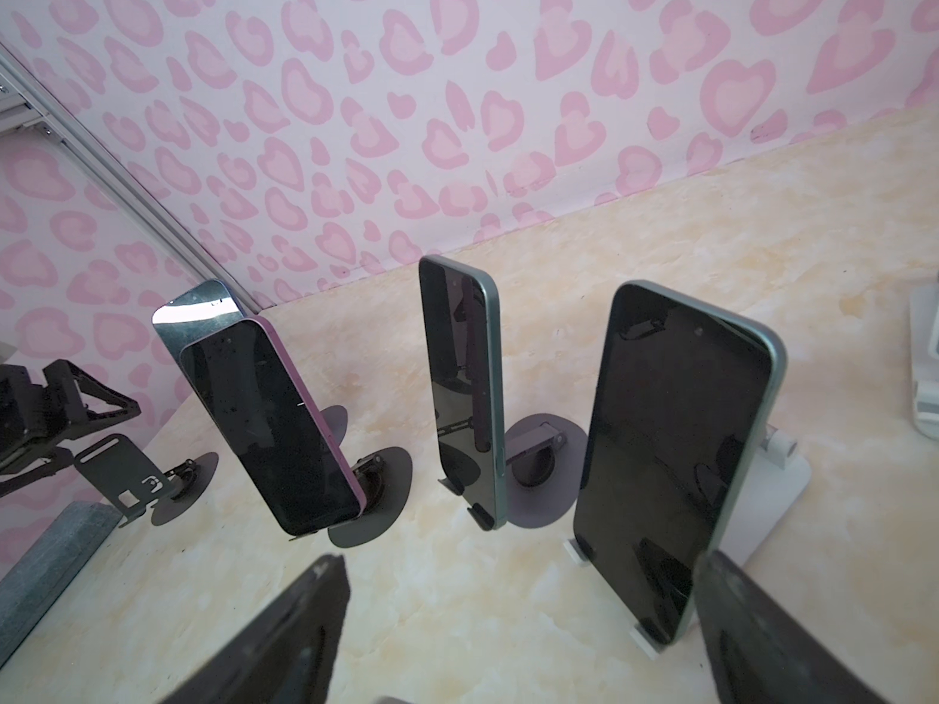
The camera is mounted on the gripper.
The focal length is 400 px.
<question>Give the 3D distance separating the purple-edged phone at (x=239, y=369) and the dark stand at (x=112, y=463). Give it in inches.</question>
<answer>11.6 inches</answer>
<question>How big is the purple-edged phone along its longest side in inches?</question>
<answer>5.7 inches</answer>
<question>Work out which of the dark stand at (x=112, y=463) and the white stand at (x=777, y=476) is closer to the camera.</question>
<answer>the white stand</answer>
